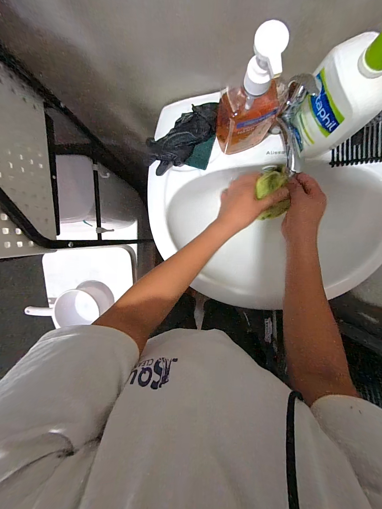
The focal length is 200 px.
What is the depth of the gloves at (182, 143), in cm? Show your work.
Endpoints: (202, 104), (202, 169)
Actual size: about 11.8 cm
Size in the image = 169 - 104 = 65 px
Distance = focal length * actual size / size in the image = 200 * 11.8 / 65 = 36.3 cm
